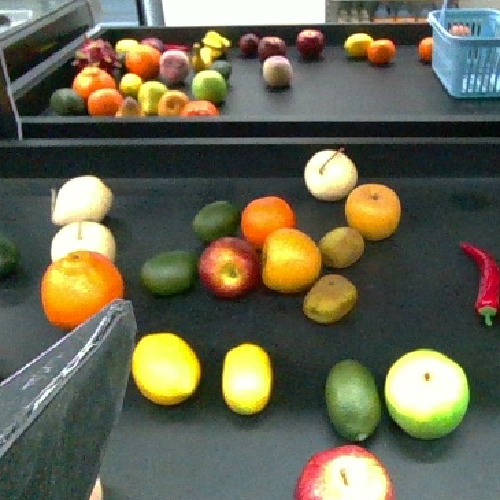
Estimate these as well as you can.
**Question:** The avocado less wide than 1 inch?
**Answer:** no

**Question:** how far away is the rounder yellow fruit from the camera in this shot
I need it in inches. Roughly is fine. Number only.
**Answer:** 22

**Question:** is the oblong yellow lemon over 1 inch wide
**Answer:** yes

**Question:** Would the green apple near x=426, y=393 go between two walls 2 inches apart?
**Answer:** no

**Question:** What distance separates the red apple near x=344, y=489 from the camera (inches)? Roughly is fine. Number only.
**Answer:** 17

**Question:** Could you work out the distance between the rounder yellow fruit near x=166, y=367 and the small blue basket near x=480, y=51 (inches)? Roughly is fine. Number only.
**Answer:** 46

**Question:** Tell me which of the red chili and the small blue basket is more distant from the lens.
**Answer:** small blue basket

